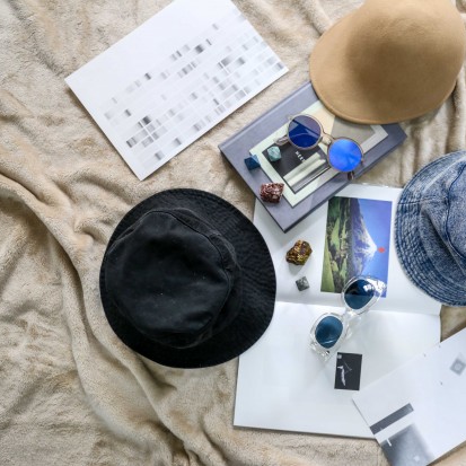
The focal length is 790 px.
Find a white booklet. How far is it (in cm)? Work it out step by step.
Location: (371, 343)
Edge pixels: (292, 429), (380, 187)
Size in the image = sqrt((380 - 292)**2 + (429 - 187)**2) = 258 px
True size ~ 41.0 cm
Depth = focal length * true size / size in the image = 790 * 41.0 / 258 = 125.5 cm
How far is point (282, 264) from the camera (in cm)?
126.1
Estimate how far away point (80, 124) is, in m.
1.30
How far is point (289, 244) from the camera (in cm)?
126.6
